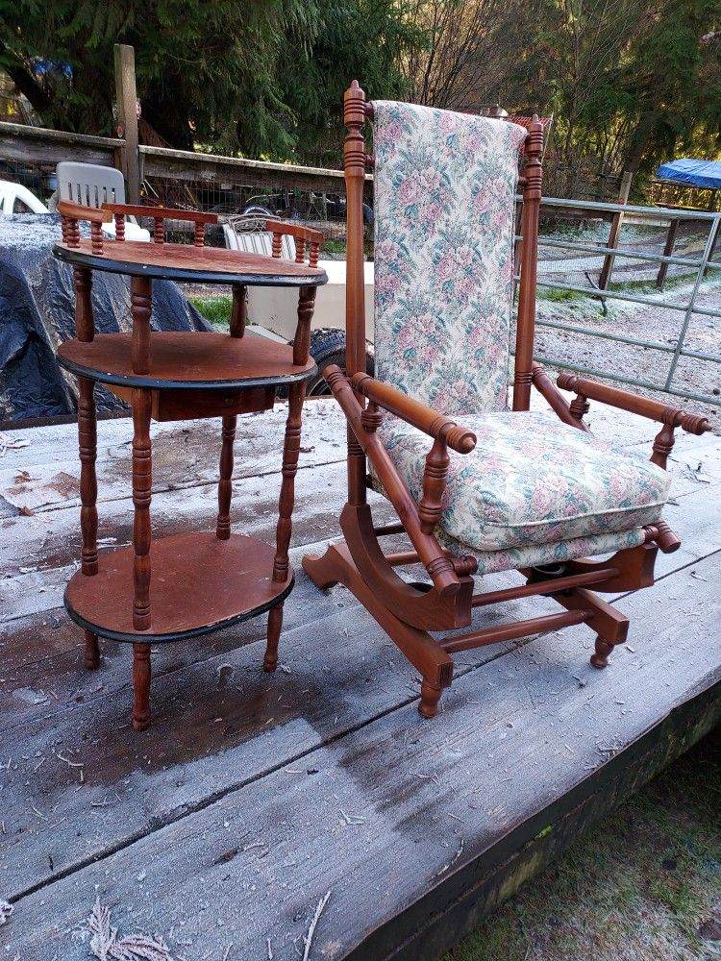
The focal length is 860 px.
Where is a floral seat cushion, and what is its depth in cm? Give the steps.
Location: (534, 483)
Endpoints: (395, 463), (666, 495)
Apparent size = sqrt((666 - 395)**2 + (495 - 463)**2) = 273 px
True size ~ 43.6 cm
Distance = focal length * true size / apparent size = 860 * 43.6 / 273 = 137.3 cm
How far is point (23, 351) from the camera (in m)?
2.48
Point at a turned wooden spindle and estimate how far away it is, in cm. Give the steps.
Location: (355, 264)
Endpoints: (355, 83), (355, 504)
Apparent size = 504 - 83 = 421 px
True size ~ 76.4 cm
Distance = focal length * true size / apparent size = 860 * 76.4 / 421 = 156.1 cm
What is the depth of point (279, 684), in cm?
145.4
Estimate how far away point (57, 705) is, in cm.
135.9
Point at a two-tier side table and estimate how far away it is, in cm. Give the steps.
Location: (180, 391)
Endpoints: (145, 726), (187, 214)
Apparent size = sqrt((187 - 145)**2 + (726 - 214)**2) = 514 px
True size ~ 79.2 cm
Distance = focal length * true size / apparent size = 860 * 79.2 / 514 = 132.5 cm
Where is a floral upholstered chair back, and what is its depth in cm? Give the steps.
Location: (445, 254)
Endpoints: (436, 110), (448, 415)
Apparent size = sqrt((448 - 436)**2 + (415 - 110)**2) = 305 px
True size ~ 59.3 cm
Distance = focal length * true size / apparent size = 860 * 59.3 / 305 = 167.2 cm
